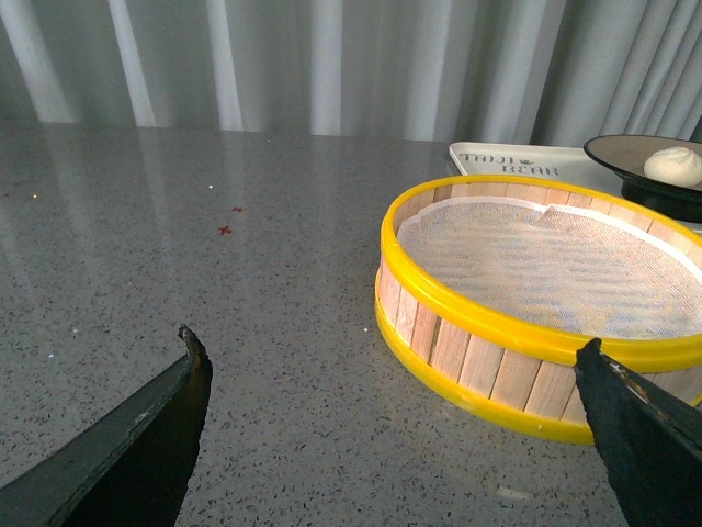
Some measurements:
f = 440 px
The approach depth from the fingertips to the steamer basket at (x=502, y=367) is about 86 millimeters.
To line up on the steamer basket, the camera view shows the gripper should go down.
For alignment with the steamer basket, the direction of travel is right.
